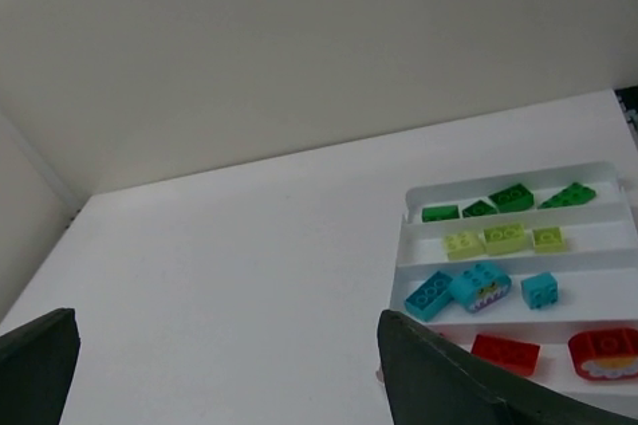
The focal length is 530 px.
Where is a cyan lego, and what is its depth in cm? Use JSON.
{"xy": [483, 283], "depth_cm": 60.2}
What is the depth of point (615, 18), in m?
0.736
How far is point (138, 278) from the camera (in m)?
0.966
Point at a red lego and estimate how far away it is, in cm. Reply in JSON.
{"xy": [605, 354], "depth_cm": 49.0}
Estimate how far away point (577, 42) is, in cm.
77.2
